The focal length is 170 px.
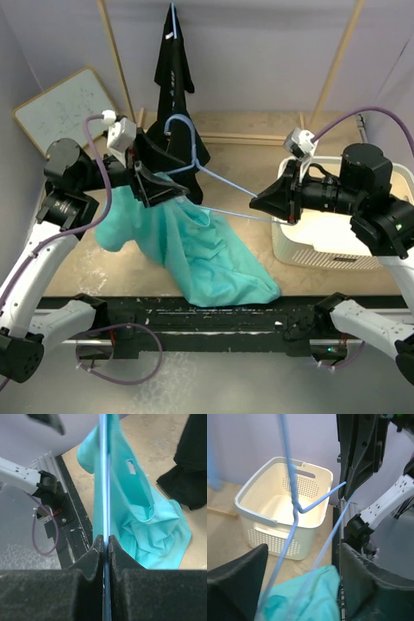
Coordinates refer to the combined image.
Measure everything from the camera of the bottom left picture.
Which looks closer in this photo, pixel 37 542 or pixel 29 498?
pixel 37 542

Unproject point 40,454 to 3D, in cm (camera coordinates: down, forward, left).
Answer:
(-28.8, 79.8, 28.9)

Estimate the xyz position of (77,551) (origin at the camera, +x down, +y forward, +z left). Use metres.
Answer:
(0.112, 0.567, 0.085)

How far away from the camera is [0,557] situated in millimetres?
659

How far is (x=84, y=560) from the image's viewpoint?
0.089 metres

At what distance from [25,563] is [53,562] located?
11.5 cm

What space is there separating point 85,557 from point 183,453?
1.097 feet

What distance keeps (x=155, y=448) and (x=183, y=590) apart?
2.255 ft

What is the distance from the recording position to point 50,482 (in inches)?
21.96

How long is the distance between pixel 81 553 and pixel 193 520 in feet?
1.169

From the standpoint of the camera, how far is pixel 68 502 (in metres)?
0.659

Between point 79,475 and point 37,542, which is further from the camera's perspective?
point 79,475

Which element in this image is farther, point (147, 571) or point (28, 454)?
point (28, 454)

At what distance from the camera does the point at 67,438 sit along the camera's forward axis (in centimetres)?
78.2

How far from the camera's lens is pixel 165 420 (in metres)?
0.674

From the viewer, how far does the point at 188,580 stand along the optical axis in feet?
0.106

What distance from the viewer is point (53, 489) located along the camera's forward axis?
21.95 inches
